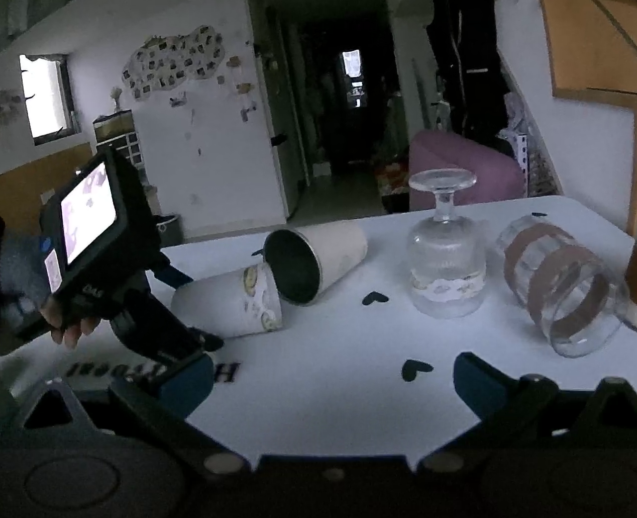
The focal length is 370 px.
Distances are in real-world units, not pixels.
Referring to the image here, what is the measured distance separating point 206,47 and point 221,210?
50.88 inches

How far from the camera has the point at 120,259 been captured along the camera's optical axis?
19.8 cm

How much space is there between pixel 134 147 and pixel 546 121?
9.434ft

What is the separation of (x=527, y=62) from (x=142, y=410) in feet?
2.583

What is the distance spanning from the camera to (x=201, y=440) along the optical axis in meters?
0.063

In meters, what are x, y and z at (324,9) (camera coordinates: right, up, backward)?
(0.029, 2.575, -3.256)

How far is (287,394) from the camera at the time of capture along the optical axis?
264 mm

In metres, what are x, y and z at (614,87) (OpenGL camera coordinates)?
(0.512, 0.305, -0.449)

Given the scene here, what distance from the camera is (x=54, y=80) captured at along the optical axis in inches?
91.32

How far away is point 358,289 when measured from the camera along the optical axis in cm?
38.4

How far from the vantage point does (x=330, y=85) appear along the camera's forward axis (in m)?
3.952

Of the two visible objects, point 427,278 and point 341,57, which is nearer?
point 427,278

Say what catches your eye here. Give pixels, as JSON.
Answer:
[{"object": "stemmed glass", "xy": [444, 256]}, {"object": "clear jar", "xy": [560, 286]}]

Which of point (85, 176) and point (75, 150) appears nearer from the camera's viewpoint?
point (85, 176)

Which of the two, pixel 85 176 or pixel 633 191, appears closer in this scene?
pixel 85 176

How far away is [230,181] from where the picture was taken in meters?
2.794

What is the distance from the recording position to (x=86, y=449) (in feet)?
0.168

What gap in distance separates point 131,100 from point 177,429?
10.376 feet
